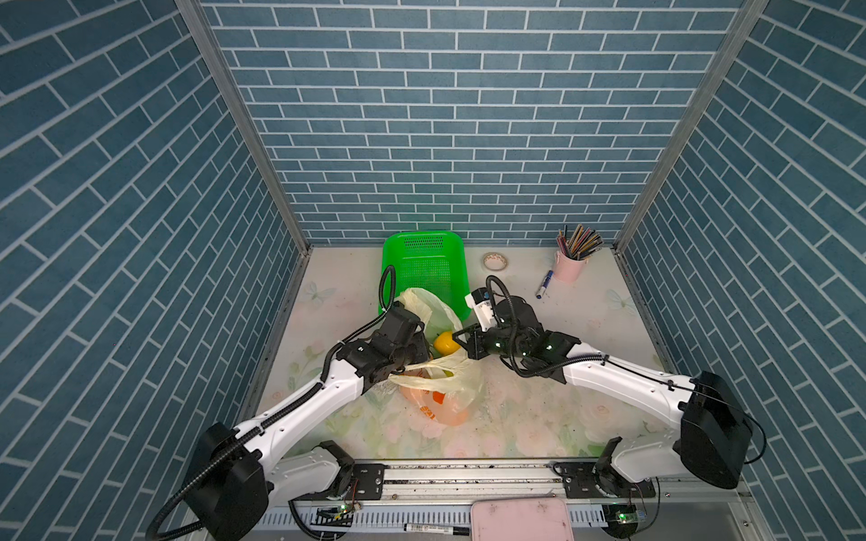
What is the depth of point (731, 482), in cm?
42.6
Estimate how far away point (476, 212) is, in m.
1.147
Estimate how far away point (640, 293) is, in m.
1.166
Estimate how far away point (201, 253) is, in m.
0.752
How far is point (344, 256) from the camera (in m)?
1.218
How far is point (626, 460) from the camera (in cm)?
62.1
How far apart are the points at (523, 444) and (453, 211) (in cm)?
74.4
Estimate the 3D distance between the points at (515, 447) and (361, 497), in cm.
36.8
